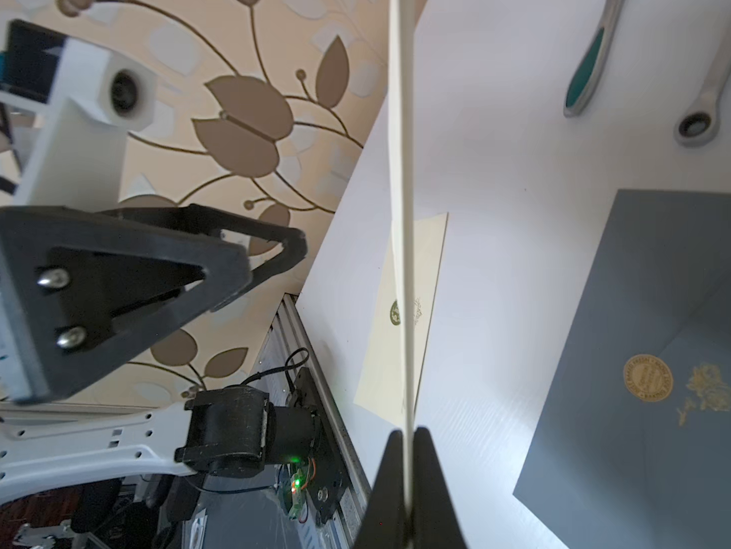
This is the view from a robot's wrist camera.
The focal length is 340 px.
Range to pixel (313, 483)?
17.3 in

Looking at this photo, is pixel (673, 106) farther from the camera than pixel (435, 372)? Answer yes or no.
no

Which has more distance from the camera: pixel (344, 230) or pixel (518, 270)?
pixel (344, 230)

